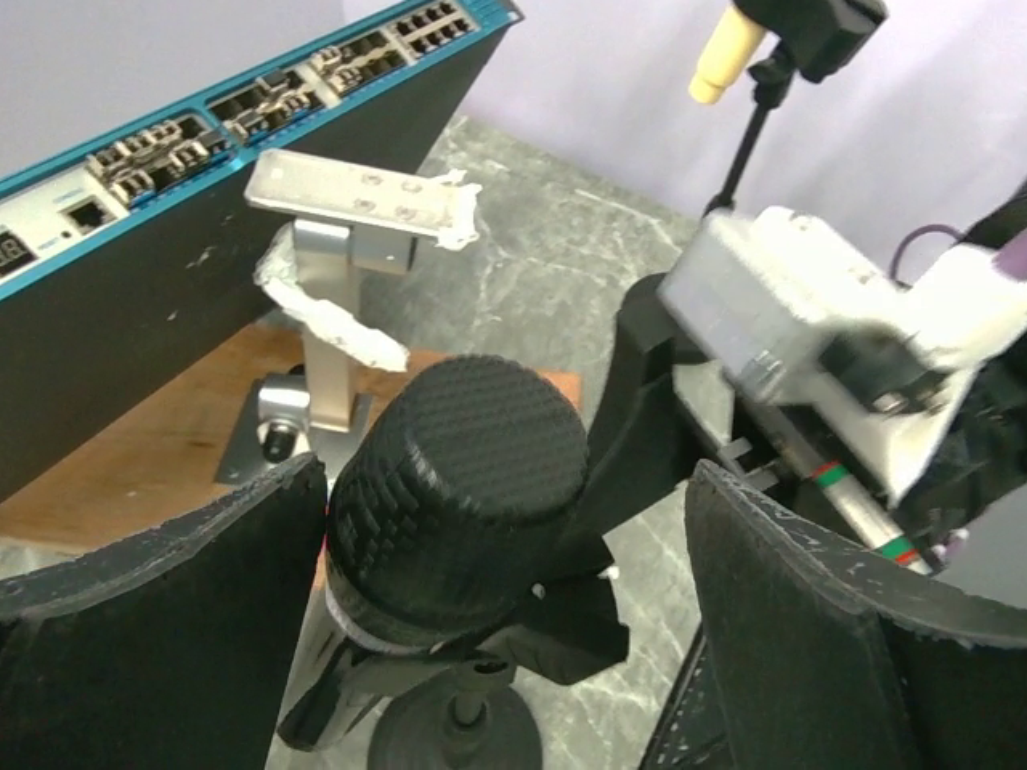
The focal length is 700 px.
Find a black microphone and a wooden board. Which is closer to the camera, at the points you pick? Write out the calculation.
Black microphone: at (458, 488), depth ~ 11.1 cm
Wooden board: at (137, 477), depth ~ 50.9 cm
Comparison: 11.1 < 50.9
Closer to the camera: black microphone
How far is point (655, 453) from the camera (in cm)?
25.4
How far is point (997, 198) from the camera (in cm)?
65.2
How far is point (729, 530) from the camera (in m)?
0.116
